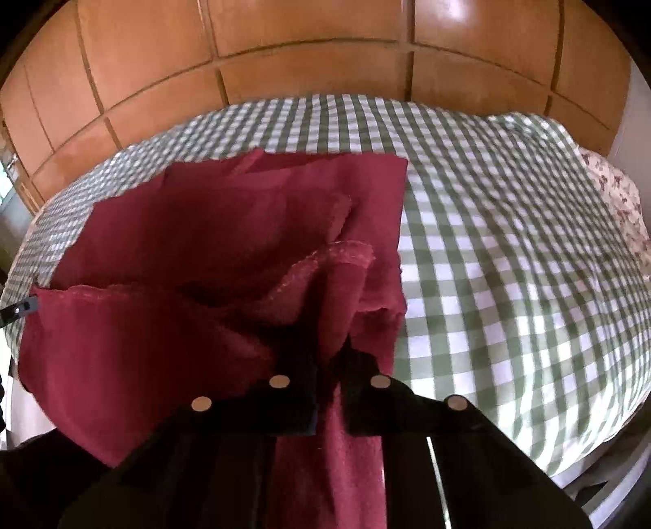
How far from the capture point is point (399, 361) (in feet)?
0.47

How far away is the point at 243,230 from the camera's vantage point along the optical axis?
0.18m

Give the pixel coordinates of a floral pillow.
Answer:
[619,204]

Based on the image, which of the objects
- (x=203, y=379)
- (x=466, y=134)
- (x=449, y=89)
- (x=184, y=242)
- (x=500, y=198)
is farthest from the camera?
(x=449, y=89)

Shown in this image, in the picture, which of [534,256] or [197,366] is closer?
[197,366]

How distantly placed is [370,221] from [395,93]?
426mm

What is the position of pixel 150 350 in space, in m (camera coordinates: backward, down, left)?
(-0.137, 0.054, 0.121)

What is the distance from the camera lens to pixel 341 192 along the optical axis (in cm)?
19.5

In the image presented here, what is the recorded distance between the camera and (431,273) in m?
0.18

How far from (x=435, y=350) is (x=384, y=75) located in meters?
0.51

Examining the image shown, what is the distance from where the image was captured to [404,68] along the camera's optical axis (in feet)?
1.19

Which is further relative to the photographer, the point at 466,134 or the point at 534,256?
the point at 466,134

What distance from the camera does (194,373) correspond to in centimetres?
13.1

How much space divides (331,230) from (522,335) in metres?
0.17

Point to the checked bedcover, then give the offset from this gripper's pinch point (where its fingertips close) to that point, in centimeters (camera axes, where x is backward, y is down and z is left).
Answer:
(509, 244), offset (-5.9, -6.2, -17.3)

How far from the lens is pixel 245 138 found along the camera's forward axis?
0.34m

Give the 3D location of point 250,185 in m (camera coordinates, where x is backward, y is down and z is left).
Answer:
(-0.211, -0.078, 0.066)

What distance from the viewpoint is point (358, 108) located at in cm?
35.2

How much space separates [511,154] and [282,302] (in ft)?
1.42
